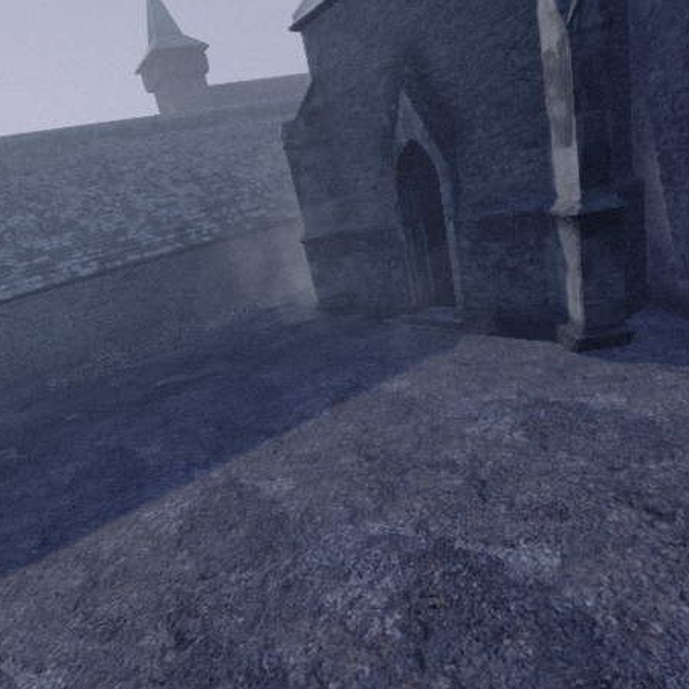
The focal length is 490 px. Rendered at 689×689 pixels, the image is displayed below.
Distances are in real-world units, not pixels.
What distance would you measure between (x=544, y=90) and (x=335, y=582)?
8416mm

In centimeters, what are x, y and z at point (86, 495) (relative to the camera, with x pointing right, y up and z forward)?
(-418, -244, 749)

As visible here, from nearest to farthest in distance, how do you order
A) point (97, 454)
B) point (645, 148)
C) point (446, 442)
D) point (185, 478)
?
point (446, 442) < point (185, 478) < point (97, 454) < point (645, 148)

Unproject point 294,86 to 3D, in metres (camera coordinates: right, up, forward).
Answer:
(-4.40, 21.51, 41.56)

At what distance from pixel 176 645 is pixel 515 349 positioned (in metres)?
7.57

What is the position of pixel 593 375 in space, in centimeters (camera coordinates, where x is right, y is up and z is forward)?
(382, -49, 790)

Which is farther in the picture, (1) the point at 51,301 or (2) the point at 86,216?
(2) the point at 86,216

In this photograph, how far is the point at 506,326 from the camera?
10455 millimetres

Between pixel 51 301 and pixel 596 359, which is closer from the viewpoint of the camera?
pixel 596 359

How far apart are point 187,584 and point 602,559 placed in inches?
162

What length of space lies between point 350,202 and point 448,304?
392 centimetres

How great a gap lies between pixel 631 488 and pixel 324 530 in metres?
3.29

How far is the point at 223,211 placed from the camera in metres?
21.0

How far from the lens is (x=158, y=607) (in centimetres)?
488

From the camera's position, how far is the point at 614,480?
17.9 feet

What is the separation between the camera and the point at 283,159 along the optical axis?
24.7 metres

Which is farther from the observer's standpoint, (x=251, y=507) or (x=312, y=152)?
(x=312, y=152)

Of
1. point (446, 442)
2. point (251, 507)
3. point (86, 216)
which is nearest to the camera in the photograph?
point (251, 507)

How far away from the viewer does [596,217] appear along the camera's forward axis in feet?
26.1

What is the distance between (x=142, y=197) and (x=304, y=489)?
1794 cm

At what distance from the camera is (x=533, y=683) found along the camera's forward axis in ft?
11.6

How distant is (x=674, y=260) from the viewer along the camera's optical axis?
925cm

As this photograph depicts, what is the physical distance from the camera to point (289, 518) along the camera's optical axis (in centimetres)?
590
